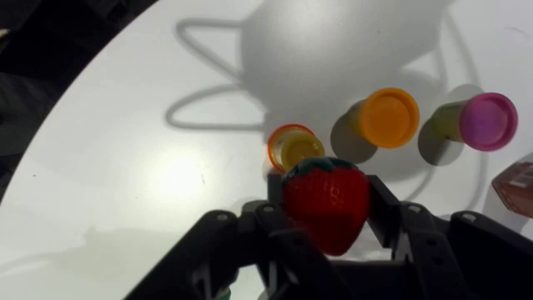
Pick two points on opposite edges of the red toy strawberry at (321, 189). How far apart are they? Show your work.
Real size: about 4.3 cm
Opposite edges: (297, 164), (360, 231)
Size in pixels = sqrt((360 - 297)^2 + (231 - 164)^2) = 92 px
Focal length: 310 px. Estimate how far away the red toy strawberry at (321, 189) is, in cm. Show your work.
Depth = focal length * real size / size in pixels = 310 * 4.3 / 92 = 14.5 cm
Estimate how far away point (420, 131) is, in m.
0.317
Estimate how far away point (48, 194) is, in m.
0.294
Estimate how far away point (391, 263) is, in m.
0.098
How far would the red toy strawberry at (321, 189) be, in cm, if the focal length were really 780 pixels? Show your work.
Depth = focal length * real size / size in pixels = 780 * 4.3 / 92 = 36.5 cm
